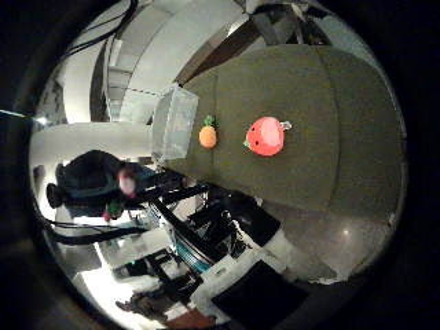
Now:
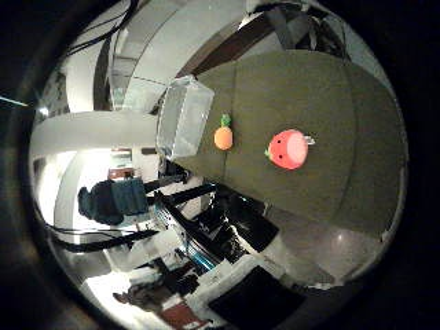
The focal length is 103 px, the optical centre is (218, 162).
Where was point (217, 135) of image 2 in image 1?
[202, 134]
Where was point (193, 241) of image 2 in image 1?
[183, 239]
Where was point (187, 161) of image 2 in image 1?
[177, 163]
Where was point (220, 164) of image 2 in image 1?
[207, 162]
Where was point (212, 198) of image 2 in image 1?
[205, 199]
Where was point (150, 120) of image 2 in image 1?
[146, 130]
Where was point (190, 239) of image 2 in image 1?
[179, 237]
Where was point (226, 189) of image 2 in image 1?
[217, 188]
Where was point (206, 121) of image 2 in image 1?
[193, 124]
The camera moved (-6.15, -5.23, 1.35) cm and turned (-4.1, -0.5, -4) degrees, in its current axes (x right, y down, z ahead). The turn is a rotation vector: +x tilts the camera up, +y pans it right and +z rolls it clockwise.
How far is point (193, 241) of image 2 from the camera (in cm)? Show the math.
Match in image 1: (183, 239)
Lens distortion: too large to triangulate
Depth ≈ 33.8 cm
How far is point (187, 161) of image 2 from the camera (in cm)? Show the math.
Match in image 1: (177, 163)
Lens distortion: small
Without the rotation = (177, 163) rotated by (4.1, 0.5, 4) degrees = (178, 153)
Disparity in x = 178 − 187 = -9 px, too small to triangulate
Depth ≈ 76.3 cm
